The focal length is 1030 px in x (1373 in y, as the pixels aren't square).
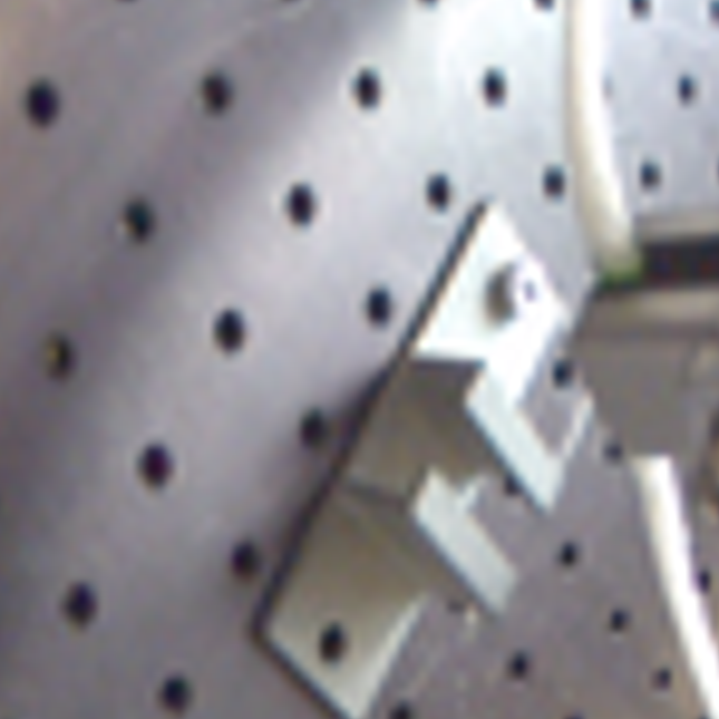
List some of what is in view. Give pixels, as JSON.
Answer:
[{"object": "grey clip fixture", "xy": [451, 480]}]

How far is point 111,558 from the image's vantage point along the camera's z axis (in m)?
0.188

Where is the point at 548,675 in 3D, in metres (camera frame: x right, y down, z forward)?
(0.047, 0.060, 0.249)

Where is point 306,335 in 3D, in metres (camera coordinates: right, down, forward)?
(-0.011, -0.004, 0.208)

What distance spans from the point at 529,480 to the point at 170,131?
0.289ft

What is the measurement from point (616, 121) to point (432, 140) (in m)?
0.059

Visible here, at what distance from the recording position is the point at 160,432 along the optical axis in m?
0.192

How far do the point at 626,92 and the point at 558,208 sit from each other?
0.110ft

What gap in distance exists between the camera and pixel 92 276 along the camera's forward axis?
0.602 ft

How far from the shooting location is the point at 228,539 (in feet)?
0.659

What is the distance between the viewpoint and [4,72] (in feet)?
0.564

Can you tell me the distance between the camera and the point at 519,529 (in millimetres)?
242

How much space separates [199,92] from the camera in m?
0.193

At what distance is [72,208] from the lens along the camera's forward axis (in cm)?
18.1

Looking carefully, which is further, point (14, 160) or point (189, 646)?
point (189, 646)

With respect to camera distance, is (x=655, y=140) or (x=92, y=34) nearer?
(x=92, y=34)

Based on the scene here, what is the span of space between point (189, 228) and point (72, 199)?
24 mm

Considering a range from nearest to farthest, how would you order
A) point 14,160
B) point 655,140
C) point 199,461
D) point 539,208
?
point 14,160 → point 199,461 → point 539,208 → point 655,140
